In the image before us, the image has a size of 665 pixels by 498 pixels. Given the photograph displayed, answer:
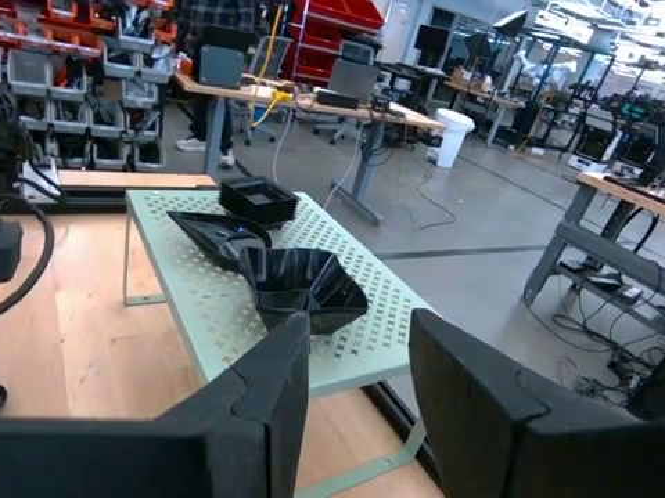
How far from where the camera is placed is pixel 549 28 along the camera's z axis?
516.4cm

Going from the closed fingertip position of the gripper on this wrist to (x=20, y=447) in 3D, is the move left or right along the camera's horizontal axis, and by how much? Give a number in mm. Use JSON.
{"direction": "left", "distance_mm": 30}

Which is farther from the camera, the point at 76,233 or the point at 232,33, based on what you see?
the point at 232,33

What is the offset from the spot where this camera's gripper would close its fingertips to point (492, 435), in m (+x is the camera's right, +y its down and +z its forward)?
(0.018, 0.008, -0.042)

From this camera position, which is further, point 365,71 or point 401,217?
point 401,217

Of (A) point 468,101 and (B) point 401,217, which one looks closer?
(B) point 401,217

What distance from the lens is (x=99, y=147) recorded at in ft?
7.228

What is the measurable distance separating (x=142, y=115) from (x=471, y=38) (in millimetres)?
4218

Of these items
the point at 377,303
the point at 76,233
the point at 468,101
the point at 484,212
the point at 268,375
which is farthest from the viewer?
the point at 468,101

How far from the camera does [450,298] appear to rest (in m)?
2.576

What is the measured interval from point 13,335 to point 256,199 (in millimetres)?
298

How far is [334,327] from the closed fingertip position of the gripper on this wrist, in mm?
229

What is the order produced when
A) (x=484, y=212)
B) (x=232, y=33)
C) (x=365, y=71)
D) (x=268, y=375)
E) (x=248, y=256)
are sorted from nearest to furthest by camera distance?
(x=268, y=375) < (x=248, y=256) < (x=232, y=33) < (x=365, y=71) < (x=484, y=212)

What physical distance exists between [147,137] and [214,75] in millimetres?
461

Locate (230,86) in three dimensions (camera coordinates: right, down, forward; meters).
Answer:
(-0.533, -0.848, 2.316)

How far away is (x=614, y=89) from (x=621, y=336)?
3.665 metres

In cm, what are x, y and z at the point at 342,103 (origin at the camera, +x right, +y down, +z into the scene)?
(5.9, -87.8, 270.8)

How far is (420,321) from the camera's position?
0.099 meters

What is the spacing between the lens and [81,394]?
0.418 metres

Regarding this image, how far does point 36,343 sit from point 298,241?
29.9 centimetres

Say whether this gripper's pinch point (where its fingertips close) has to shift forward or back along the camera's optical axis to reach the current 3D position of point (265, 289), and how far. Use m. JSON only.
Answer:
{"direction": "forward", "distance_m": 0.256}

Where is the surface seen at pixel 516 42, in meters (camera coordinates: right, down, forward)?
(2.073, -2.346, 5.170)

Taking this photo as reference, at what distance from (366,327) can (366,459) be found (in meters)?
0.155

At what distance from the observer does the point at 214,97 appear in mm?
2489

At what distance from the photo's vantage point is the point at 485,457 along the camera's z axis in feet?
0.227

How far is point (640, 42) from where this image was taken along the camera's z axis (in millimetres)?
4836

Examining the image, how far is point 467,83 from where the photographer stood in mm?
5269
